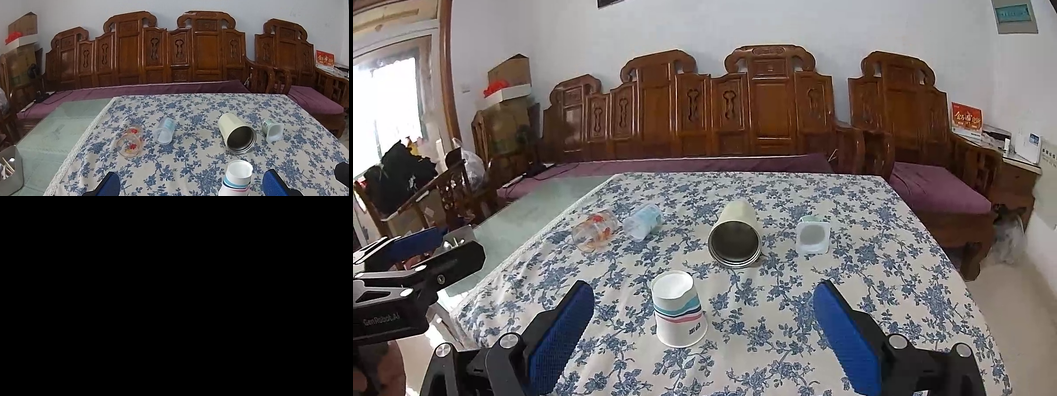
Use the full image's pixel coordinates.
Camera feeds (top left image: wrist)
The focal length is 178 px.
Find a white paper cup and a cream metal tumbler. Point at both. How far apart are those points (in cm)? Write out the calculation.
White paper cup: at (235, 183), depth ≈ 31.4 cm
Cream metal tumbler: at (237, 133), depth ≈ 50.8 cm
Gap across the image ≈ 9.7 cm
Depth gap = 50.8 - 31.4 = 19.4 cm
Distance = √(gap across the image² + depth gap²) = √(9.7² + 19.4²) = 21.7 cm
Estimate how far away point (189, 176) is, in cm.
42.7
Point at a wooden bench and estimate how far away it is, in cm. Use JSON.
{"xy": [186, 56], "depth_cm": 149.2}
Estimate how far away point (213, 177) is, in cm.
42.3
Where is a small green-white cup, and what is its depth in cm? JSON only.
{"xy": [272, 130], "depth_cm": 54.1}
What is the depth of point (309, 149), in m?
0.496
